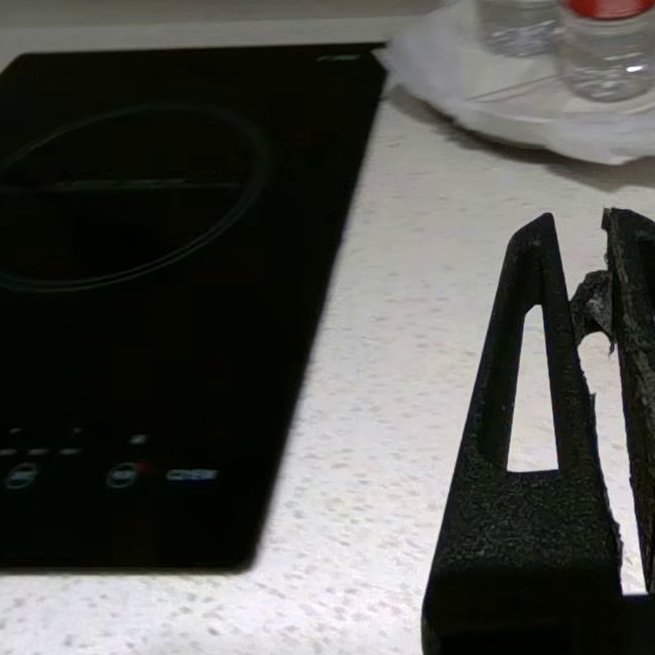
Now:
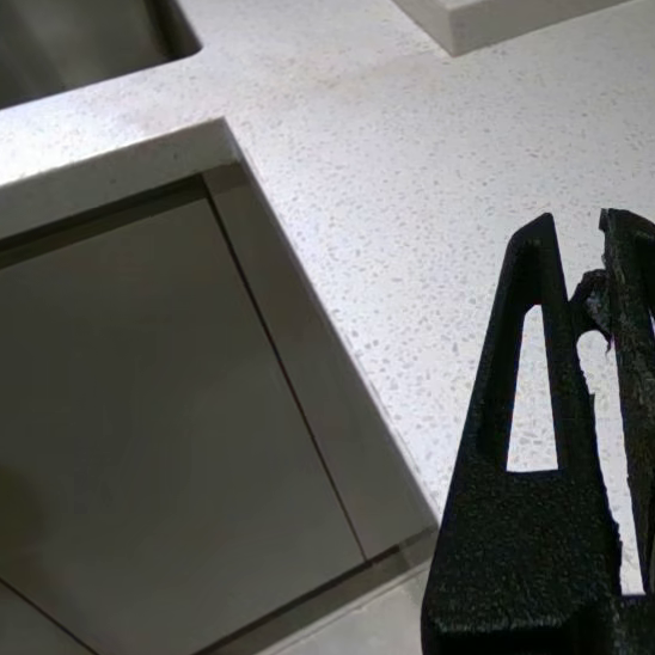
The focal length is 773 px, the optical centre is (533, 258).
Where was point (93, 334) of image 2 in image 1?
out of view
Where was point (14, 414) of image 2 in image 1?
out of view
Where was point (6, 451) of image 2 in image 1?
out of view
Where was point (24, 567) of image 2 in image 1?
out of view
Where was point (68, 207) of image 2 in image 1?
out of view
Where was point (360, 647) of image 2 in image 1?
out of view
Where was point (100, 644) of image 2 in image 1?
out of view
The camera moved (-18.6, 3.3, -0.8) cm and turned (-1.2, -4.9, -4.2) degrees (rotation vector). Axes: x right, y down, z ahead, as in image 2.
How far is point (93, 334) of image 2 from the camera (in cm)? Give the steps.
Same point in image 1: out of view, so can't triangulate
Depth by eye ≈ 63.6 cm
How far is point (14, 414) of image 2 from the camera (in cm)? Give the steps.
Same point in image 1: out of view, so can't triangulate
Depth by eye ≈ 64.3 cm
